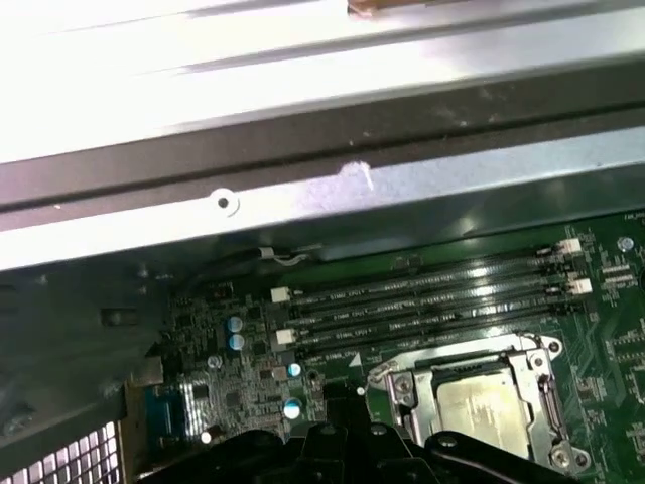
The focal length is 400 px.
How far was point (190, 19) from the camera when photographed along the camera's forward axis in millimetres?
259

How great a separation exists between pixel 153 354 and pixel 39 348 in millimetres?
105

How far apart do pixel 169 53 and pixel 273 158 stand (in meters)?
0.23

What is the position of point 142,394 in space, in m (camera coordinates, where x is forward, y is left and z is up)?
(0.193, 0.086, -0.072)

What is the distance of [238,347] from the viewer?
0.661 feet

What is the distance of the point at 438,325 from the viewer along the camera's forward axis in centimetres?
20.9

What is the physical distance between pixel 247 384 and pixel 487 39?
10.07 inches

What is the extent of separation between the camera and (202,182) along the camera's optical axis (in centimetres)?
6.9

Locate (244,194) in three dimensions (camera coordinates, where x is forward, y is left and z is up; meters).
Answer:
(0.068, 0.013, 0.009)

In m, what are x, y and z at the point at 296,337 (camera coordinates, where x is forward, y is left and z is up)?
(0.198, 0.012, -0.045)

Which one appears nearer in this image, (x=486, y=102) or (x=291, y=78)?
(x=486, y=102)

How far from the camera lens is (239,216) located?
0.224ft

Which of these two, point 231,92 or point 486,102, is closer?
point 486,102

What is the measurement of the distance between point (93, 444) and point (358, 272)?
5.46 inches

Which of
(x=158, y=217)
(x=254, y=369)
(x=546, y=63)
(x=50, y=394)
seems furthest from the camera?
(x=546, y=63)

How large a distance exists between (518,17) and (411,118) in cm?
25.4

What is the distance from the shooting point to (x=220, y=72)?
0.26 meters

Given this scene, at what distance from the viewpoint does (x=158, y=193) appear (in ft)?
0.23

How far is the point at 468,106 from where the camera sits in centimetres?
6.8

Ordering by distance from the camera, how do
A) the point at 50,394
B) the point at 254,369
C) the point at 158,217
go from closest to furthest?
the point at 158,217, the point at 50,394, the point at 254,369

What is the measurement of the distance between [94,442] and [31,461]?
0.03 meters

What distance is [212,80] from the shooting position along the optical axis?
254 millimetres

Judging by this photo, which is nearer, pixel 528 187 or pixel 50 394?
pixel 528 187
